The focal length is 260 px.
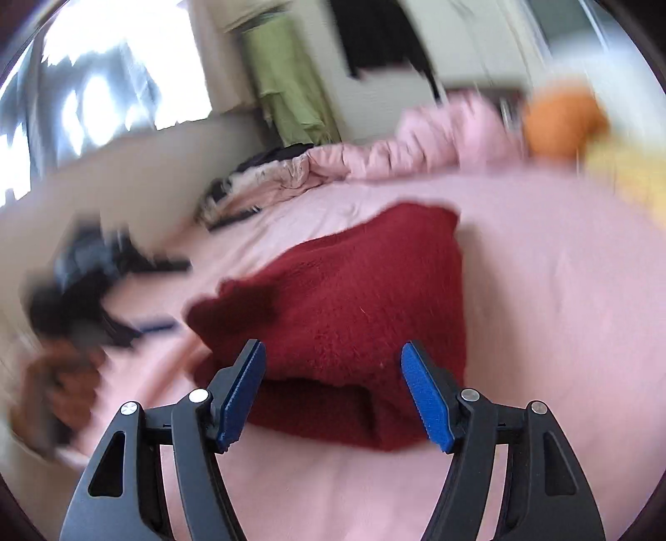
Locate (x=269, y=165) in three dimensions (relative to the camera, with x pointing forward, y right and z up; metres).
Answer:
(1.024, -0.272, 0.501)

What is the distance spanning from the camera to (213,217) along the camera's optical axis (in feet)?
3.373

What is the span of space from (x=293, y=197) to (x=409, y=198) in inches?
22.74

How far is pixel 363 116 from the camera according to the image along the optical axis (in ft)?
4.528

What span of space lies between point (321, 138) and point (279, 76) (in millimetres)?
498

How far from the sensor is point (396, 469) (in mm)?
132

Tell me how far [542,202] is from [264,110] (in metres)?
1.629

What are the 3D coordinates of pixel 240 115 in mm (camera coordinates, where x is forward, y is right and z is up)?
(1415, -623, 1130)

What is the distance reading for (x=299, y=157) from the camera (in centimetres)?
101.9

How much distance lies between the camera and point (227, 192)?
3.558ft

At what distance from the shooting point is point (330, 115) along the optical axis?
1381 millimetres

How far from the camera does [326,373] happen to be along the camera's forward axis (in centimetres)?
14.3

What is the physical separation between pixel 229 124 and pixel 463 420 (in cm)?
177.2

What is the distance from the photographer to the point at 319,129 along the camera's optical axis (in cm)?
133.9

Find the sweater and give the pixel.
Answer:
(366, 291)

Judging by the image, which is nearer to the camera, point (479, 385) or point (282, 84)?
point (479, 385)

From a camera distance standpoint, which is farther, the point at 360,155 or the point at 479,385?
the point at 360,155

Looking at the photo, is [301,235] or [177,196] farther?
[177,196]
